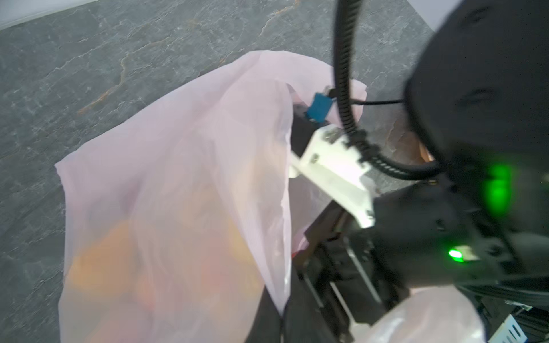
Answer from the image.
- Okay, the spot at (475, 259) versus the spot at (66, 208): which one's closer to the camera? Reply in plain English.
- Of the two, the spot at (475, 259) and the spot at (66, 208), the one nearest the camera is the spot at (475, 259).
- what depth is the spot at (114, 147) at
Answer in m. Reply in plain English.
- The spot at (114, 147) sits 0.281 metres from the camera.
- distance camera the spot at (77, 244)
Answer in m. Reply in plain English.
- The camera is separated from the spot at (77, 244) by 0.250 metres.
- Which has the larger depth value, the spot at (381, 92) or the spot at (422, 21)? Reply in plain English.
- Comparing the spot at (381, 92) with the spot at (422, 21), the object at greater depth is the spot at (422, 21).
- In this picture, how far from the camera is the spot at (68, 235) in m? Reply in plain English.
- The camera sees the spot at (68, 235) at a depth of 0.250 metres.
- If I drew a straight line from the spot at (77, 244) to the spot at (422, 21), how long would it be in m? Reply in plain English.
- The distance from the spot at (77, 244) to the spot at (422, 21) is 0.756 metres.
